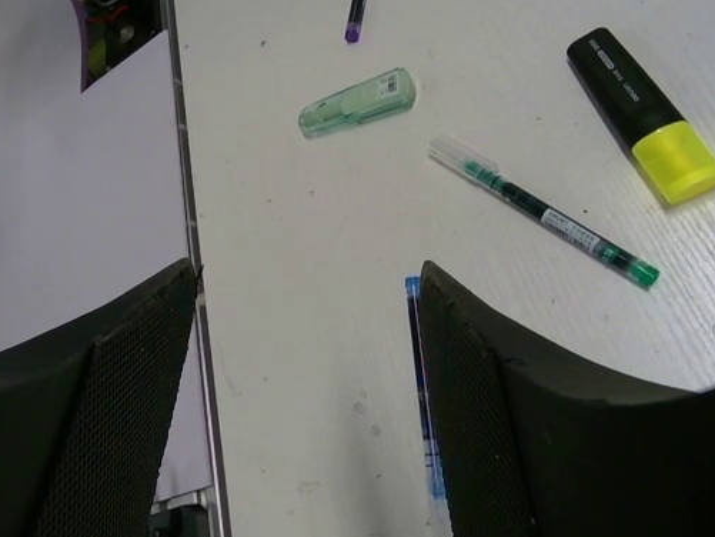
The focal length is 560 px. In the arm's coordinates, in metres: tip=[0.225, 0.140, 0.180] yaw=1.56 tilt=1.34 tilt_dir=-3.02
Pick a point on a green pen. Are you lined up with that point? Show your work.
Green pen: pixel (450, 153)
Where the gripper would land if it went straight down: (483, 363)
Gap right in the image ≈ -0.004 m
Gap up in the image ≈ 0.119 m
Image right, in the arm's axes = (cos(yaw), sin(yaw)) = (cos(1.56), sin(1.56)) = (0.011, 1.000)
Image up, in the arm's axes = (-sin(yaw), cos(yaw)) = (-1.000, 0.011)
Move = gap right × image right + gap up × image up = -0.004 × (0.011, 1.000) + 0.119 × (-1.000, 0.011) = (-0.119, -0.003) m
New position = tip + move = (0.225, 0.140) + (-0.119, -0.003) = (0.106, 0.137) m
Distance to move = √((-0.119)² + (-0.003)²) = 0.119 m
Lined up (within 0.02 m)? 0.119 ≥ 0.02, so no
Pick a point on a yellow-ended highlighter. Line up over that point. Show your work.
Yellow-ended highlighter: pixel (681, 169)
Where the gripper would land if it went straight down: (483, 363)
Gap right in the image ≈ 0.104 m
Gap up in the image ≈ 0.077 m
Image right, in the arm's axes = (cos(yaw), sin(yaw)) = (cos(1.56), sin(1.56)) = (0.011, 1.000)
Image up, in the arm's axes = (-sin(yaw), cos(yaw)) = (-1.000, 0.011)
Move = gap right × image right + gap up × image up = 0.104 × (0.011, 1.000) + 0.077 × (-1.000, 0.011) = (-0.076, 0.105) m
New position = tip + move = (0.225, 0.140) + (-0.076, 0.105) = (0.149, 0.245) m
Distance to move = √((-0.076)² + 0.105²) = 0.130 m
Lined up before the move (within 0.02 m)? 0.130 ≥ 0.02, so no
